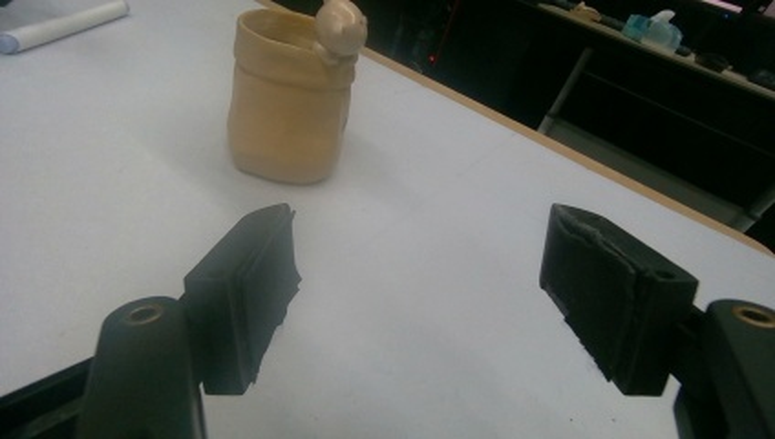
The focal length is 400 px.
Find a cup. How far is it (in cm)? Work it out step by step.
Pixel: (287, 101)
Opposite edges: (232, 84), (350, 95)
Size in pixels = √((350 − 232)² + (95 − 84)²) = 119 px
True size ≈ 6.4 cm
Depth = focal length × true size / size in pixels = 400 × 6.4 / 119 = 21.5 cm
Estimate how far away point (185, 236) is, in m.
0.185
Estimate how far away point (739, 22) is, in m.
1.185
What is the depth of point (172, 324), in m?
0.061
